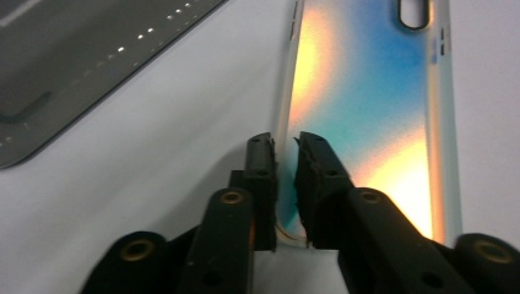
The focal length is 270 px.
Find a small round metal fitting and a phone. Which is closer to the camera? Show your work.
Small round metal fitting: at (140, 248), depth ~ 5.6 cm
Phone: at (373, 101), depth ~ 12.5 cm
Depths: 5.6 < 12.5
Closer: small round metal fitting
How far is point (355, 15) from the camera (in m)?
0.141
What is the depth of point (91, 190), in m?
0.109
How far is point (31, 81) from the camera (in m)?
0.123
